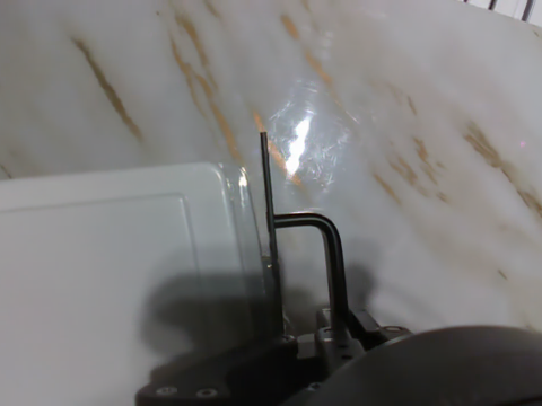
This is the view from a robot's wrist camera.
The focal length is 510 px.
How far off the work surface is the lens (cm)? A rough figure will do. 38 centimeters.
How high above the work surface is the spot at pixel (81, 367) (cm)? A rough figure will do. 20 centimeters.
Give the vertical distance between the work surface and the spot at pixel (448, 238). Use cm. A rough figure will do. 0 centimeters.
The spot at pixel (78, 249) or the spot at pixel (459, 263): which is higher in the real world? The spot at pixel (78, 249).
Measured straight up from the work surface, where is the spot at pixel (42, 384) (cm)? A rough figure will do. 20 centimeters.
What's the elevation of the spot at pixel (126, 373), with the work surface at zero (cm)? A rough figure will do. 20 centimeters.
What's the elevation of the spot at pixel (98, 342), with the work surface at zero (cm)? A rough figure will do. 20 centimeters.
